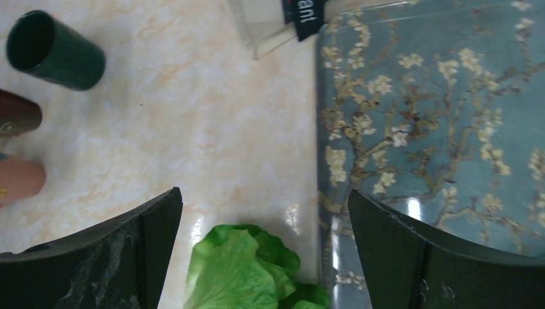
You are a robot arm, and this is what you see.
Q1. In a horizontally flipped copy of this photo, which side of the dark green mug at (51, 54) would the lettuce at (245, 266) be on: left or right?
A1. left

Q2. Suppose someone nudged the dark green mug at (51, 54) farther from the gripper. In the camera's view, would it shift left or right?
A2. left

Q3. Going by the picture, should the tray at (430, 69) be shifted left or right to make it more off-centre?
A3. right

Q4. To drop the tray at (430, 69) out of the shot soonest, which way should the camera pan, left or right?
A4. left

